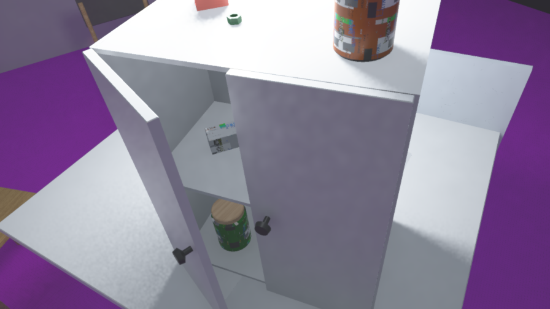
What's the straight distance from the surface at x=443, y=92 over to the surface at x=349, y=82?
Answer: around 843 millimetres
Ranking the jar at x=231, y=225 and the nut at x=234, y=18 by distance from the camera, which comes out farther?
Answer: the jar
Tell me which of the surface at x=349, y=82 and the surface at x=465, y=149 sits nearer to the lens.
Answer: the surface at x=349, y=82
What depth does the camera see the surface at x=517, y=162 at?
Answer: around 2209 millimetres
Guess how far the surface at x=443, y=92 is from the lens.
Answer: around 1152 millimetres
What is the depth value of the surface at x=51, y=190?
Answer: around 1115 millimetres
